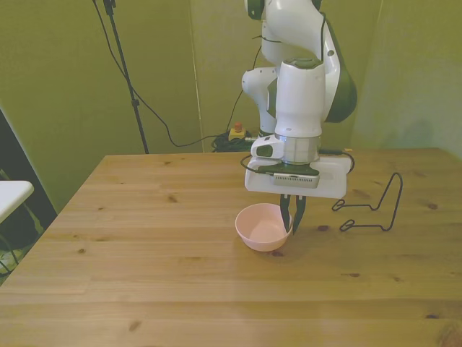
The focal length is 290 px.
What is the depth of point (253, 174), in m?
0.575
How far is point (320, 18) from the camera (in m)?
0.623
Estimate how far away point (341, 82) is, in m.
0.555
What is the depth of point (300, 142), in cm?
50.3
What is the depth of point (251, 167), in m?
0.564
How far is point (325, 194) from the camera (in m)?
0.553
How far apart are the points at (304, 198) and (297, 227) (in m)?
0.070
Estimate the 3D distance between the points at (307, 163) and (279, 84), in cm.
14.7
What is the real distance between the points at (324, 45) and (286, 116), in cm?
23.3
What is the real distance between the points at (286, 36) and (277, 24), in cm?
3.5
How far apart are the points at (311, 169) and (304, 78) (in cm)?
16.9
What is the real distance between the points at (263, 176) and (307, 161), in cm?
9.4
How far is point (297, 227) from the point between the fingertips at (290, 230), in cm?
2.4
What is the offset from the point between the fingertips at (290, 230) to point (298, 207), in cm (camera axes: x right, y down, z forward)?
0.9, -5.6, -3.7
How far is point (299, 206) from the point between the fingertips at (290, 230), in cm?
7.0
